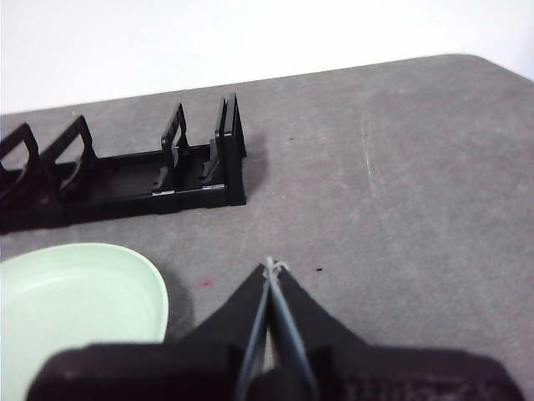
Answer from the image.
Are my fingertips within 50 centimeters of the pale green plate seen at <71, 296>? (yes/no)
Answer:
yes
